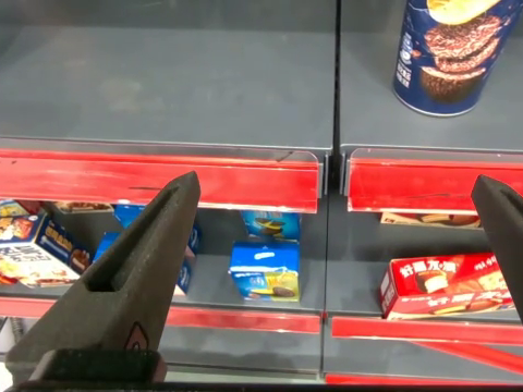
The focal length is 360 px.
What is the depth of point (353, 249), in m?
0.642
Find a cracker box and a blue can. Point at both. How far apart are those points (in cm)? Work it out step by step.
Cracker box: at (437, 284), depth ≈ 50.1 cm
Blue can: at (457, 31), depth ≈ 21.2 cm
Gap across the image ≈ 24.2 cm
Depth gap = 50.1 − 21.2 = 28.9 cm
Distance = √(gap across the image² + depth gap²) = √(24.2² + 28.9²) = 37.7 cm
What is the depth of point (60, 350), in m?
0.063
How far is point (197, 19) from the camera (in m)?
0.341
